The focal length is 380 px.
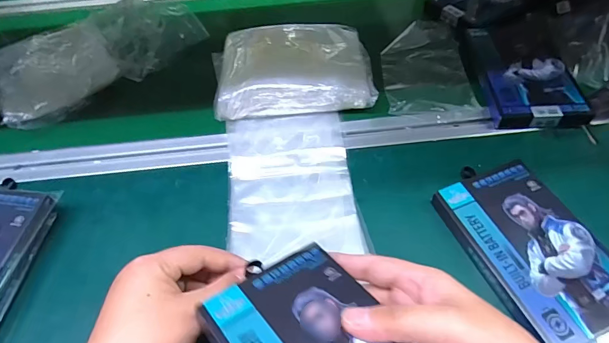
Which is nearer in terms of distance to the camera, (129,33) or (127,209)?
(127,209)

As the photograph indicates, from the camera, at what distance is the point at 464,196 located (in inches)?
13.45

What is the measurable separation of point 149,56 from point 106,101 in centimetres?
8.1

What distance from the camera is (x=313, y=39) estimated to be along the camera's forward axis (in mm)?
458

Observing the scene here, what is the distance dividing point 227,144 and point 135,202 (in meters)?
0.109

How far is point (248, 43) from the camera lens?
448 mm

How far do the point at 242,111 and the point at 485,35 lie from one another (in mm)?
322

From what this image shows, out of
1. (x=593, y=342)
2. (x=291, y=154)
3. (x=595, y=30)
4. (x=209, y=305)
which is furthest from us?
(x=595, y=30)

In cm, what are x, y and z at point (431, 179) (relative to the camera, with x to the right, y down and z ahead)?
(12.9, 0.8, 38.3)

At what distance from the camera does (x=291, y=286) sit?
245 millimetres

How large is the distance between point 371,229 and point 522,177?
150 mm

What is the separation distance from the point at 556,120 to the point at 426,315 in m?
0.307

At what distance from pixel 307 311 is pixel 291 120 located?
0.245m

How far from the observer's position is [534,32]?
0.467 metres

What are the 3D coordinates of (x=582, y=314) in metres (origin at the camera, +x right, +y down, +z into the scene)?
(0.204, 0.104, 0.277)

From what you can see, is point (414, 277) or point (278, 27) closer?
point (414, 277)

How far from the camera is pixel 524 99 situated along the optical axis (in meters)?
0.405

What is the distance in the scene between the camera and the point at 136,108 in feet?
1.784

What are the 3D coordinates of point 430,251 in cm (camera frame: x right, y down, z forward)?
(11.1, 7.1, 33.4)

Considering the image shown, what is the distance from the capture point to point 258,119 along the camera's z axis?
1.415 ft

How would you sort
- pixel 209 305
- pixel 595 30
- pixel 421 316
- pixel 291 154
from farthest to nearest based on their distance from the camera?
pixel 595 30 > pixel 291 154 > pixel 209 305 > pixel 421 316

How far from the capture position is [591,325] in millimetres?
272

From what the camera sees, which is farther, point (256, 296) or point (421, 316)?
point (256, 296)
